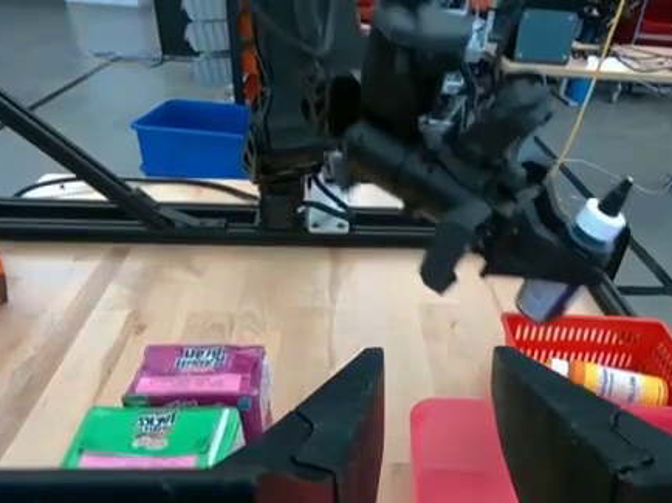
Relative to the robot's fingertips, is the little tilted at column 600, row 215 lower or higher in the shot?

higher

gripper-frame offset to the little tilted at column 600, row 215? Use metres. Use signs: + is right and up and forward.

[0.130, -0.021, 0.231]

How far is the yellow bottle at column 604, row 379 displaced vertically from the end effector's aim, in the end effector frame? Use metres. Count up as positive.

-0.168

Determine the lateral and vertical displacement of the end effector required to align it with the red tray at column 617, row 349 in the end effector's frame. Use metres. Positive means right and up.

[0.199, -0.165]

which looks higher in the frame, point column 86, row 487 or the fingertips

the fingertips

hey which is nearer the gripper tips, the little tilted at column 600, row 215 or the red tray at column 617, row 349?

little tilted

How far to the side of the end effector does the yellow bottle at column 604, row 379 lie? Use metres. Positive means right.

0.169

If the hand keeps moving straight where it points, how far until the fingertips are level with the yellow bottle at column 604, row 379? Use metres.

0.266

